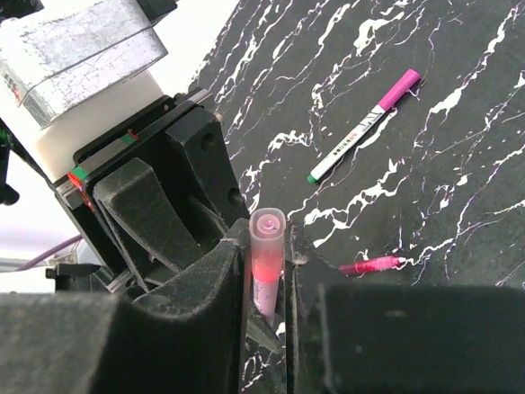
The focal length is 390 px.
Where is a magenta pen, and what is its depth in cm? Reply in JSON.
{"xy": [410, 78], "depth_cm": 33.9}
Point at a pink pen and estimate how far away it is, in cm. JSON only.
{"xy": [387, 263], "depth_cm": 31.6}
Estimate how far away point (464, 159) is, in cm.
30.0
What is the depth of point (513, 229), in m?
0.267
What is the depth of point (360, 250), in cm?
34.3
